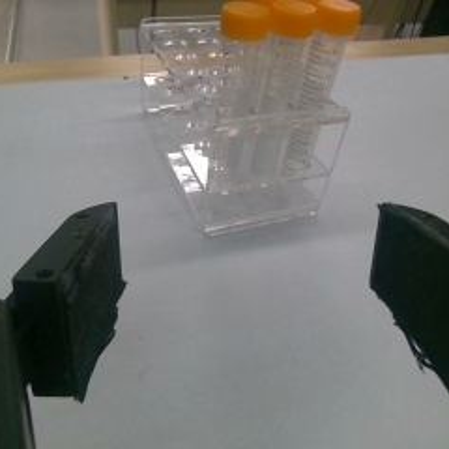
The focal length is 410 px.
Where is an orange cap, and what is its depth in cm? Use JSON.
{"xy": [247, 32], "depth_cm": 17.4}
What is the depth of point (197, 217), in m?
0.250
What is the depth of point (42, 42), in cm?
214.9
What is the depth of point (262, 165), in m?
0.229
